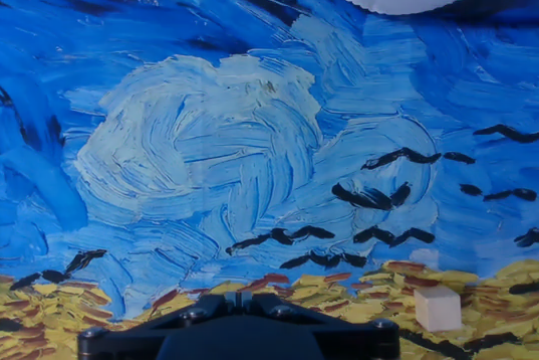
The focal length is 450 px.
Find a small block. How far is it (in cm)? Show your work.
Pixel: (439, 318)
Edges: (436, 286), (439, 330)
Size in the image = sqrt((439 - 436)**2 + (330 - 286)**2) = 44 px
Actual size ~ 3.8 cm
Distance from the camera = focal length * actual size / size in the image = 450 * 3.8 / 44 = 38.9 cm
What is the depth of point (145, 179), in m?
0.418
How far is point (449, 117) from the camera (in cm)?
41.7
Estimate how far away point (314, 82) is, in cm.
41.5
